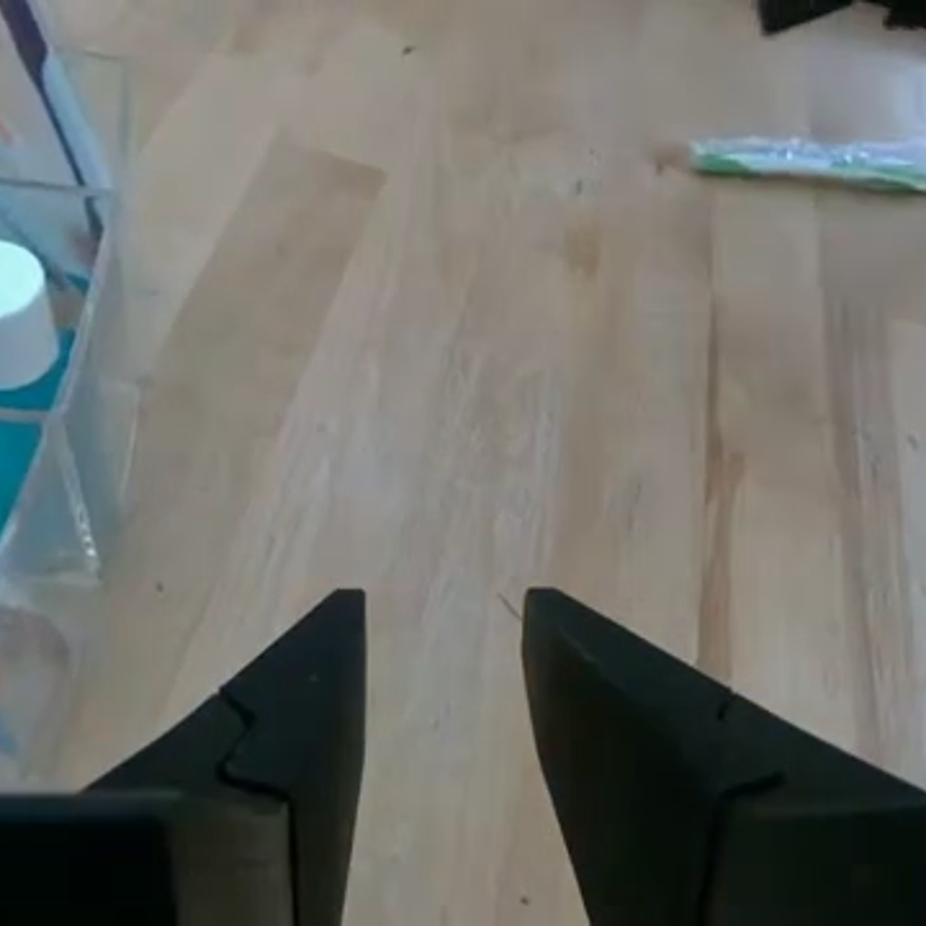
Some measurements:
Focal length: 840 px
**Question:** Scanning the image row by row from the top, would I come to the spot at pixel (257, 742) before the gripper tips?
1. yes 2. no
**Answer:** 2.

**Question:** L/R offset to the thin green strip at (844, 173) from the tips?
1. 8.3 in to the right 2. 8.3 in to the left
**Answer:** 1.

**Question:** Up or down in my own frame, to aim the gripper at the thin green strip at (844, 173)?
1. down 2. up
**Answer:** 2.

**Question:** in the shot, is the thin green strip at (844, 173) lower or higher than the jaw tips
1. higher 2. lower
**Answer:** 1.

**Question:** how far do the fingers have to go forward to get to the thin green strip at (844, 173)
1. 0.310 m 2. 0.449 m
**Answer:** 1.

